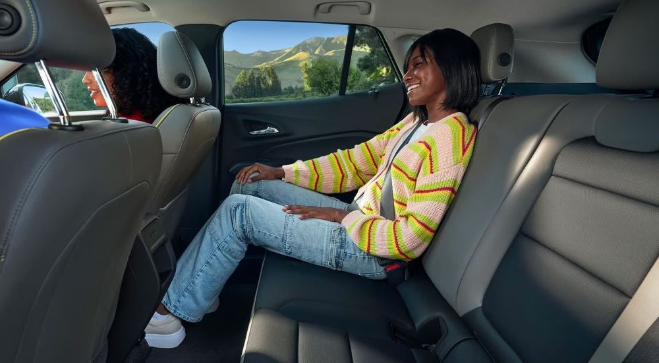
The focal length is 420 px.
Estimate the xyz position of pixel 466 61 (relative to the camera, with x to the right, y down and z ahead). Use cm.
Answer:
(49, -43, 152)

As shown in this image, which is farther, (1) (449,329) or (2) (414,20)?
(2) (414,20)

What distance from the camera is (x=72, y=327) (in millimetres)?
798

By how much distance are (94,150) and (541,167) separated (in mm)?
973

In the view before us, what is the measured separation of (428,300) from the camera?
132cm

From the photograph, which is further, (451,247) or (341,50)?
(341,50)

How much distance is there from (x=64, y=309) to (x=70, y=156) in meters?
0.30

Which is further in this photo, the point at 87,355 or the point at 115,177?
the point at 87,355

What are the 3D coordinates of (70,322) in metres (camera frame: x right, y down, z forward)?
(-0.48, 0.26, 0.79)

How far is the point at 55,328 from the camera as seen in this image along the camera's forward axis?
0.74 meters

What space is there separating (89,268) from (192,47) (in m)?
1.19

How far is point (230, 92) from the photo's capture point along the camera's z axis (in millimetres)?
2453

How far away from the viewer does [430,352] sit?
1.14 metres

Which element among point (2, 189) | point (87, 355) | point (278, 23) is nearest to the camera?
point (2, 189)

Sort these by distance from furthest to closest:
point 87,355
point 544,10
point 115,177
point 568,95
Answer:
point 544,10 > point 568,95 > point 87,355 > point 115,177

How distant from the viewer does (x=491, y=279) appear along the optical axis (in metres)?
1.09

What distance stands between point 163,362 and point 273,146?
4.30 ft

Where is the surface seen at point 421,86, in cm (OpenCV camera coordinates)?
(34, -35, 158)

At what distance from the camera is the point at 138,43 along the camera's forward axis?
5.69 ft

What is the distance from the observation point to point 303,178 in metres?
1.95

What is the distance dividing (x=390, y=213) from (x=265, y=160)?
116 centimetres

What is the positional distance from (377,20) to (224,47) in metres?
0.85

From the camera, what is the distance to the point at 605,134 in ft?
3.02
